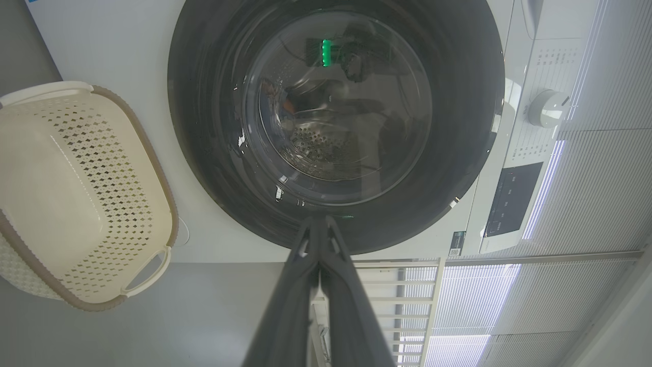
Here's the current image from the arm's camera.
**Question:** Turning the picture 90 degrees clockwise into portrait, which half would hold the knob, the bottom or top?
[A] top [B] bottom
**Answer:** [B]

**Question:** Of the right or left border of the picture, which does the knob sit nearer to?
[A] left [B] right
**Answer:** [B]

